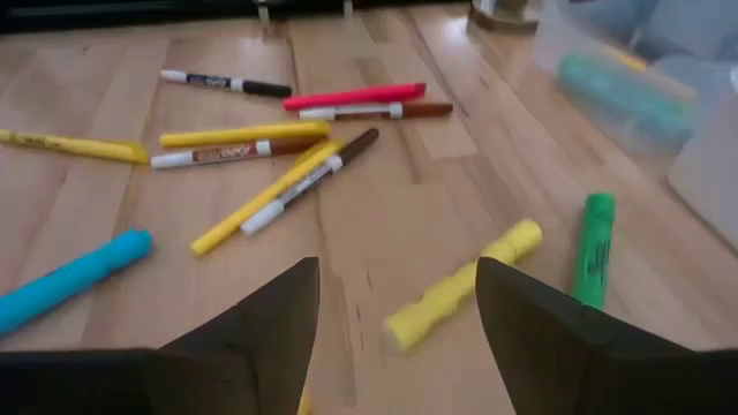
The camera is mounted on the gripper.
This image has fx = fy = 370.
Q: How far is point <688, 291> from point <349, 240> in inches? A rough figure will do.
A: 8
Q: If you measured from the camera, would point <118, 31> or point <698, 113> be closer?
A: point <698, 113>
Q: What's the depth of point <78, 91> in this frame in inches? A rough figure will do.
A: 14
